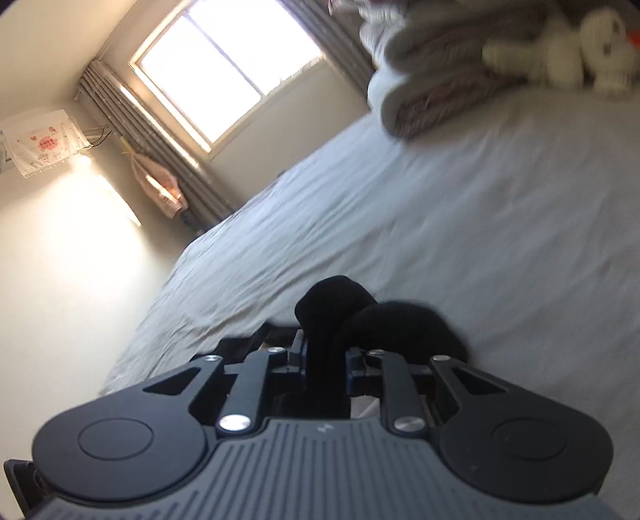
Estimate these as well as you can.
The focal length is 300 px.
- Please report the distance between the lens and the spot at pixel (231, 400). Measure in cm.
- 6.6 centimetres.
- Compute the norm of the vector from the spot at pixel (124, 227) to the spot at pixel (535, 382). Measure in cm.
- 270.3 centimetres.
- Estimate how far from the lens the spot at pixel (69, 220) is. Measure in cm.
- 162.8 centimetres.
- how far past the spot at pixel (535, 382) is the spot at pixel (370, 21), depth-wise
Measure in cm.
- 61.9 centimetres.
